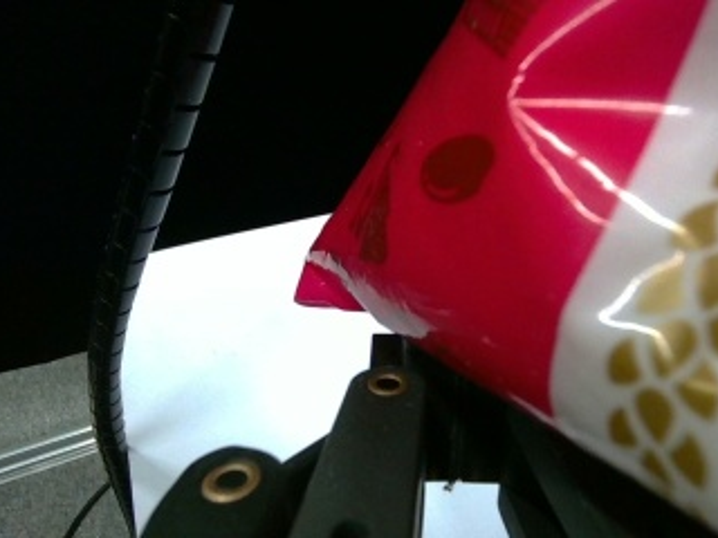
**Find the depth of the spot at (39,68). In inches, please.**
28.6 inches.

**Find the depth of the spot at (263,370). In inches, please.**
10.6 inches.

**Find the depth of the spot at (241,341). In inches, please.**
11.5 inches.

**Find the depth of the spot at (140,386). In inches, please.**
10.5 inches.

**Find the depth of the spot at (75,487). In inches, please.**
38.5 inches.

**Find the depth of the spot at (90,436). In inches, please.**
42.7 inches.

